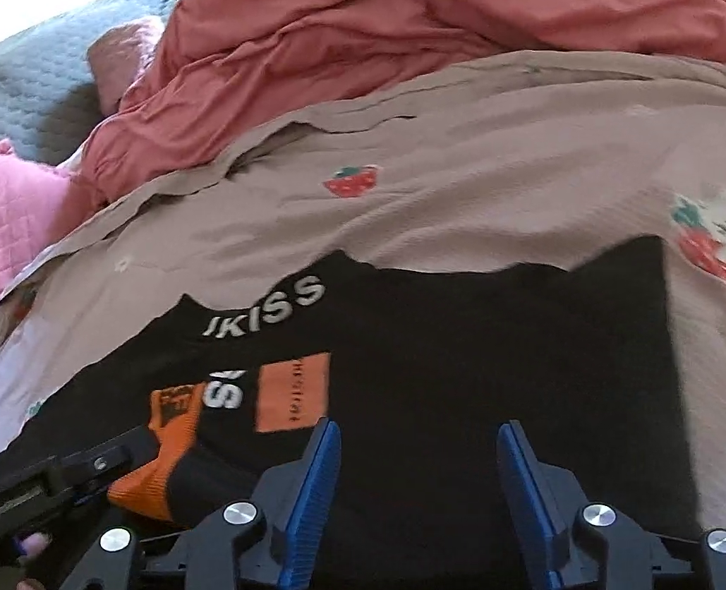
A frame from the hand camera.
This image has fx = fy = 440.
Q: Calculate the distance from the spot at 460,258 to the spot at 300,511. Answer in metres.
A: Roughly 0.205 m
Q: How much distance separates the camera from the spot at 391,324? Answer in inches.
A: Roughly 9.3 in
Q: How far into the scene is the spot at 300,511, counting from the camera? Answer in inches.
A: Roughly 3.3 in
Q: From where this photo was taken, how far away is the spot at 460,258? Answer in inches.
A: Roughly 10.3 in
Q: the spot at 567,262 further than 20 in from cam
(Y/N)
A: N
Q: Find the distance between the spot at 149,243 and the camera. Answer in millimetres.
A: Roughly 483 mm
